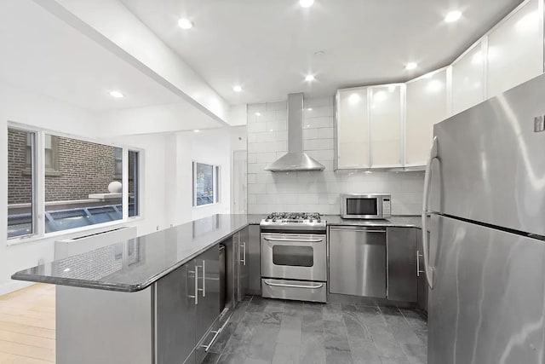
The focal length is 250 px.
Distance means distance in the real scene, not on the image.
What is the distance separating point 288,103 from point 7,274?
4269mm

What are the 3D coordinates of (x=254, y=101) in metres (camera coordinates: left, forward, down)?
(0.27, 3.71, -1.20)

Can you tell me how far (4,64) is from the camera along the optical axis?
2650 millimetres

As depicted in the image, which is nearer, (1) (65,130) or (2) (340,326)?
(2) (340,326)

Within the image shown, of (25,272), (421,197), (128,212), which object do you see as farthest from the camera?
(128,212)

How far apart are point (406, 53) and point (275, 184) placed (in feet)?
7.32

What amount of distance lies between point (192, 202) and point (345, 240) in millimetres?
4760

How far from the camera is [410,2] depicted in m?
1.76

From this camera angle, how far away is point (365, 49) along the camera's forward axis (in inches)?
93.4

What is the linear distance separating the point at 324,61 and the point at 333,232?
185cm

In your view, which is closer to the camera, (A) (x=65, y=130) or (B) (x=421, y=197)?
(B) (x=421, y=197)

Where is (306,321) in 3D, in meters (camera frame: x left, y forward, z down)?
(-0.34, 2.48, 1.39)

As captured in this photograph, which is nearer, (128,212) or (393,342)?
(393,342)

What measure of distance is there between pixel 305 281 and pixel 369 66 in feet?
8.21

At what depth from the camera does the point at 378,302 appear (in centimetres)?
284

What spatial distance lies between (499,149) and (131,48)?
225 centimetres

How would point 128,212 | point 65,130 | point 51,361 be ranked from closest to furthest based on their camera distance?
point 51,361 < point 65,130 < point 128,212

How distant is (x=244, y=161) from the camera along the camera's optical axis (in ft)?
21.2

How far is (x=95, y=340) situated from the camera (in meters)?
1.29

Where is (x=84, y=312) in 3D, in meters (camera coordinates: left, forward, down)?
(0.98, 1.31, 0.68)

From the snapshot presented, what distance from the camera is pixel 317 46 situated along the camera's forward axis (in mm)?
2307

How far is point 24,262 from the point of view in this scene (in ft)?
11.1

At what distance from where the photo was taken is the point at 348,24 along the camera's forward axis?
1.99 m
